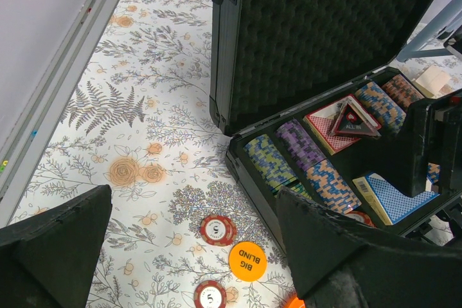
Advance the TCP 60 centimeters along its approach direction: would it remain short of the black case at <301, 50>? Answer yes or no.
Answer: No
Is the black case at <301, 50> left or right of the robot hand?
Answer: right
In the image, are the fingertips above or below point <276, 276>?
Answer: Above
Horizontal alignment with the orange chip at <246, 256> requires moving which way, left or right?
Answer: right
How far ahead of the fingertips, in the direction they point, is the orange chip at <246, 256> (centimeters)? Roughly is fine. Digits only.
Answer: 5
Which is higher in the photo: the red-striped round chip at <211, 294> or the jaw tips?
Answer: The jaw tips
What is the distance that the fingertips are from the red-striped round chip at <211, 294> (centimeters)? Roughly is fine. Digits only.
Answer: 24
